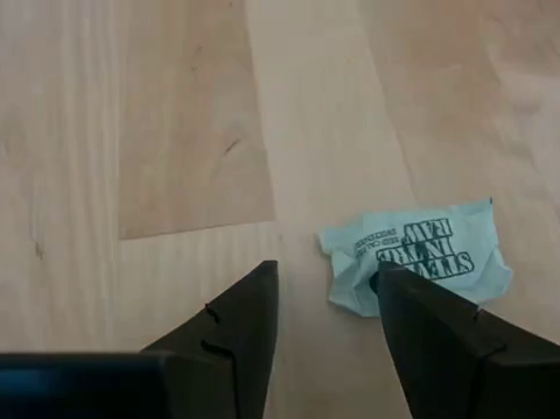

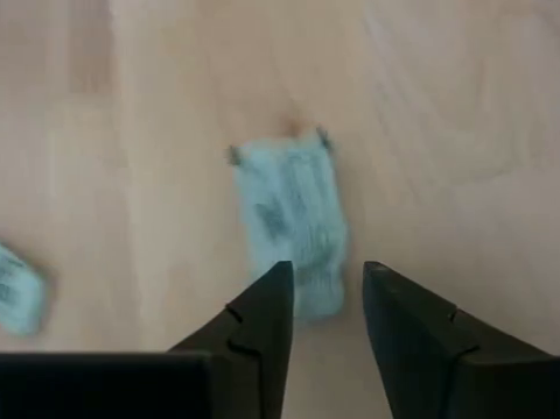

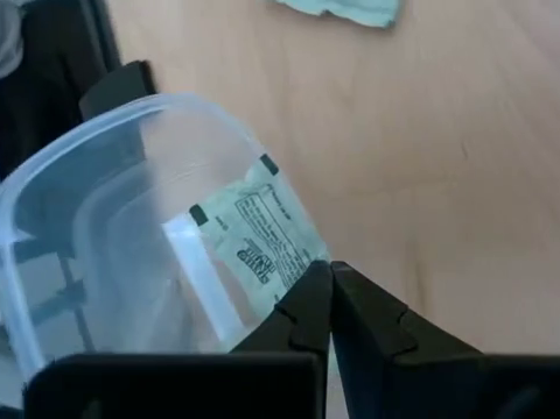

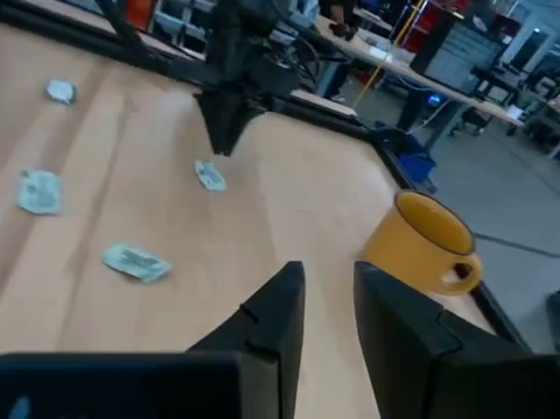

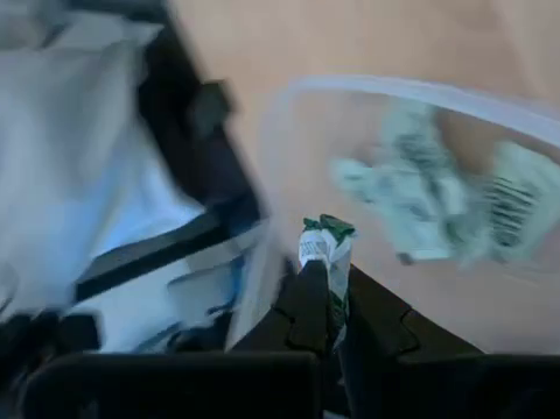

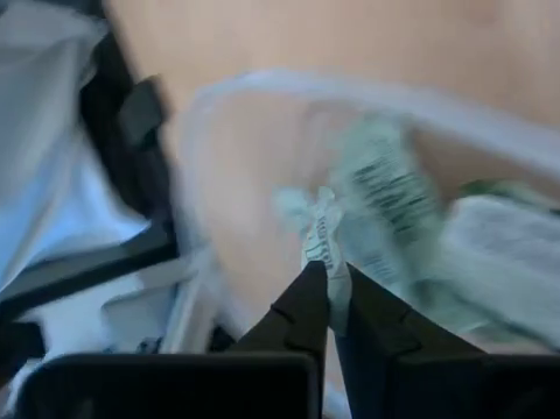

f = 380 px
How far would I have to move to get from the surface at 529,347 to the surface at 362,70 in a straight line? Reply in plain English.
My estimate is 10.2cm.

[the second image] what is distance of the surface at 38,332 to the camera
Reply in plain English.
That's 15.5cm.

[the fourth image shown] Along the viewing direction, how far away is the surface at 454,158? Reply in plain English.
The camera is 386.0cm from the surface at 454,158.

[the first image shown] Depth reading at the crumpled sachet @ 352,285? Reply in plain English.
10.9cm from the camera.

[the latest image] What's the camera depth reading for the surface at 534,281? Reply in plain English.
Depth: 10.0cm.

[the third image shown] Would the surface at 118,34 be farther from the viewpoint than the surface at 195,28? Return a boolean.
True

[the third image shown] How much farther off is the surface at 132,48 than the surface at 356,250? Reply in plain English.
It's 4.3cm farther away.

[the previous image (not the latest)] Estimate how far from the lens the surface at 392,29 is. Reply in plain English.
16.4cm or so.

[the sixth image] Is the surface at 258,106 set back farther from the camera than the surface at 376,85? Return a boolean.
True

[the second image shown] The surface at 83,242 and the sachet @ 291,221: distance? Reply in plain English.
About 9.0cm.

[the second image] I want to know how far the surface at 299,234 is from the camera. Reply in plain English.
Looks like 11.8cm.

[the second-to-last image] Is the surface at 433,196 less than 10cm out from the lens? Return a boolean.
False

